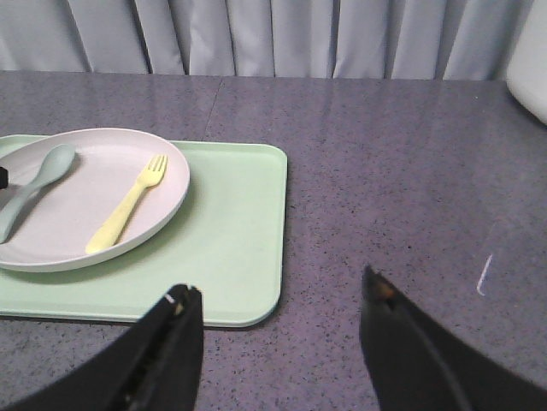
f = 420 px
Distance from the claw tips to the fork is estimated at 32 centimetres.
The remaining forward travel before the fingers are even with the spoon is 37 centimetres.
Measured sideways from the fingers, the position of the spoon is 25 centimetres to the left.
